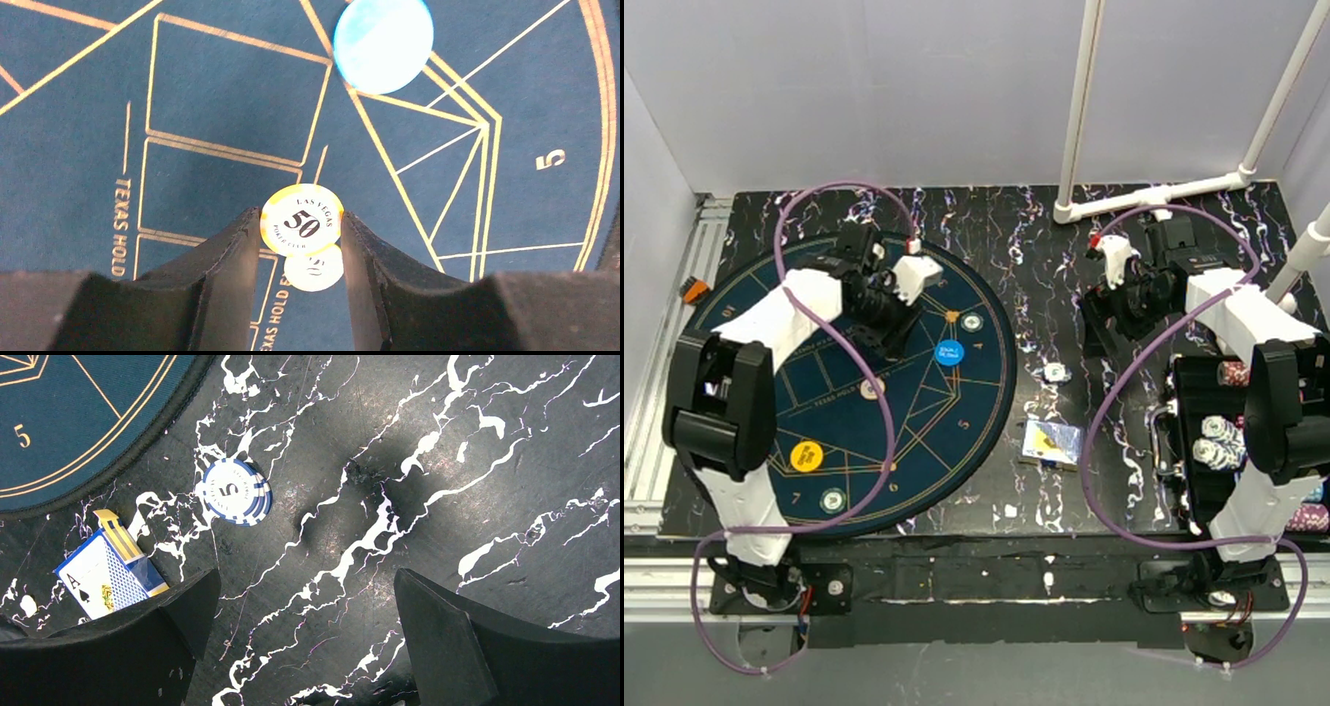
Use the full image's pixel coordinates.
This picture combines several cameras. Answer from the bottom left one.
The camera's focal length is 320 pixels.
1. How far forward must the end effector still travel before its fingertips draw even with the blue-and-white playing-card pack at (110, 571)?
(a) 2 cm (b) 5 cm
(b)
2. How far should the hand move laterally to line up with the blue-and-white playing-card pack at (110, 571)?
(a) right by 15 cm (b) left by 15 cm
(b)
